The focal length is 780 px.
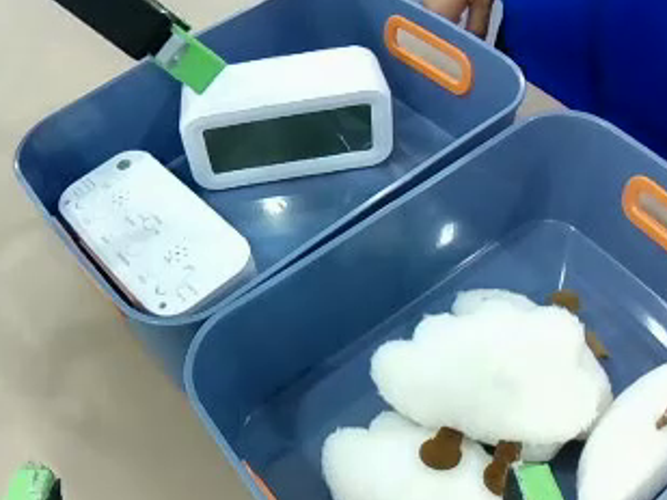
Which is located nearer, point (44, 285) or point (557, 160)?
point (557, 160)

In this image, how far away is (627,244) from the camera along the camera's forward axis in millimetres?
453

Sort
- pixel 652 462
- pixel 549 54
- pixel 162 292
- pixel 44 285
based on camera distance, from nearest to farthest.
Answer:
pixel 652 462, pixel 162 292, pixel 44 285, pixel 549 54

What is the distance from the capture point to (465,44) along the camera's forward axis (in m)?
0.491

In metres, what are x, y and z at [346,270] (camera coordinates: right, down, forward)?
(0.007, 0.010, 0.404)

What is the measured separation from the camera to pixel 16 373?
1.511ft

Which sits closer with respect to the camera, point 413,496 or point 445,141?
point 413,496

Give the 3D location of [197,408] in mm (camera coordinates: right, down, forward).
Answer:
(-58, 69, 331)

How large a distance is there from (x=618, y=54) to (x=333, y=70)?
23.3 centimetres

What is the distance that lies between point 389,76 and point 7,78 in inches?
13.87

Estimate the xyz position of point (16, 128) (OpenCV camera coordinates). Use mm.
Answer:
(-263, -105, 613)

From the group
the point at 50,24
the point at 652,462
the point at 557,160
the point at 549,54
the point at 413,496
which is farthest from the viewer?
the point at 50,24

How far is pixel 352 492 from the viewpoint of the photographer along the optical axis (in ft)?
1.146

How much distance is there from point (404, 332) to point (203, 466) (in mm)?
137

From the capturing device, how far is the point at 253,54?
0.547 metres

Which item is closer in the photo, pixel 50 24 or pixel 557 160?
pixel 557 160

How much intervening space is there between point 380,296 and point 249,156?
0.136 metres

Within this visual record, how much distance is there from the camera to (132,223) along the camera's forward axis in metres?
0.449

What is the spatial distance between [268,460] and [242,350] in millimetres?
69

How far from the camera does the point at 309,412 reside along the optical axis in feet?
1.394

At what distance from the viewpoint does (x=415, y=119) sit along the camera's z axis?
559 mm

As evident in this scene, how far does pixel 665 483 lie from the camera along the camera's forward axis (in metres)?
0.320

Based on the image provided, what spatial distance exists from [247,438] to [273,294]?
9.3cm
